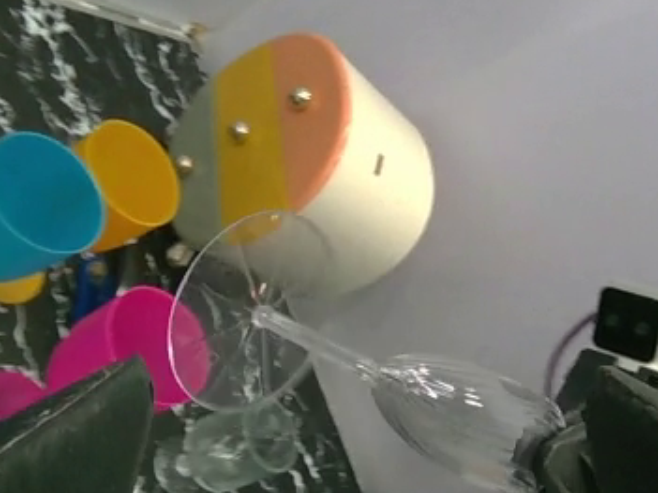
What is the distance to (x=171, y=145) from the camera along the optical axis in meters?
0.81

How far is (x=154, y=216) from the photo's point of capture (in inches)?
21.56

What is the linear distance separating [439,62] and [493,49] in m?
0.07

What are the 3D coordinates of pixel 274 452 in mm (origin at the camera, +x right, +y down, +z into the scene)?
(-48, 184, 652)

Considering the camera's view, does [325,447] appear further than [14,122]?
Yes

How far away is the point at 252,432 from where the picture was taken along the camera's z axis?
25.66 inches

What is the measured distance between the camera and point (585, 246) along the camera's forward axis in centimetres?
78.6

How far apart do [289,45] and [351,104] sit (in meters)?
0.12

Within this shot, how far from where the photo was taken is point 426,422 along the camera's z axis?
0.30 m

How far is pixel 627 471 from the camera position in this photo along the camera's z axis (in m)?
0.12

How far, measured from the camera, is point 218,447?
64.5cm

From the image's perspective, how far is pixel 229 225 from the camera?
0.72 metres

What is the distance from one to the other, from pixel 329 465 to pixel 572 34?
1.837 ft

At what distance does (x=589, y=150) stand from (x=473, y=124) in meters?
0.14

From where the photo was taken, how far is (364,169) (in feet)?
2.27

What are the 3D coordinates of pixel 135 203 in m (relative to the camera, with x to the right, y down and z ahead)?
(-0.143, -0.032, 0.559)

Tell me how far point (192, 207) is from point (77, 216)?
0.853 feet

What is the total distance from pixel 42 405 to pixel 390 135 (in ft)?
2.12

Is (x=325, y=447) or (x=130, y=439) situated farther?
(x=325, y=447)

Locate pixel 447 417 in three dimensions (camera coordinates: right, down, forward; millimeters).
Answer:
(49, 71, 299)

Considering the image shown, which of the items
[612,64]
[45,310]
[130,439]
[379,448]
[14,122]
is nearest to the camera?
[130,439]

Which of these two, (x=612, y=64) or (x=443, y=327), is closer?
(x=612, y=64)

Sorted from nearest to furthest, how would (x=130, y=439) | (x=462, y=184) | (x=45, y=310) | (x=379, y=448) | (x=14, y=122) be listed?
(x=130, y=439)
(x=45, y=310)
(x=14, y=122)
(x=462, y=184)
(x=379, y=448)
